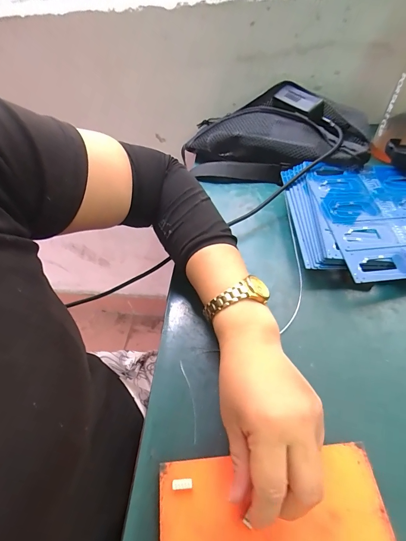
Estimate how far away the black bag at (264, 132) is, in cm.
46.1
